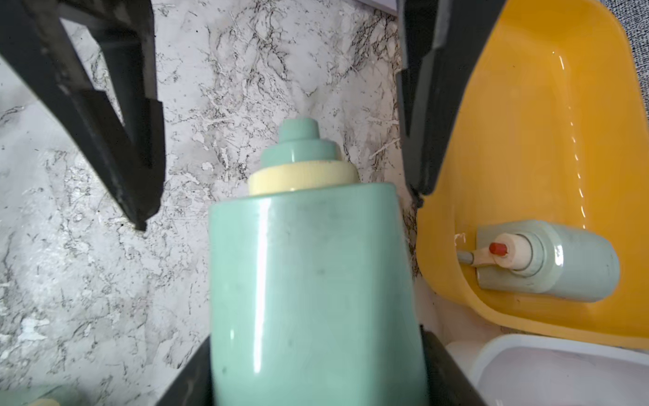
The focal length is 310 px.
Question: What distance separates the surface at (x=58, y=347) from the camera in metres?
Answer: 0.212 meters.

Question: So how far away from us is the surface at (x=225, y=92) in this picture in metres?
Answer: 0.285 meters.

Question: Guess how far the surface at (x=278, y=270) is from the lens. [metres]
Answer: 0.078 meters.

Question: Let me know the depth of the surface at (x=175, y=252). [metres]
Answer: 0.245 meters.

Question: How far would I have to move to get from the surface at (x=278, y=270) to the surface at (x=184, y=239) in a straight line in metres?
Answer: 0.200 meters.

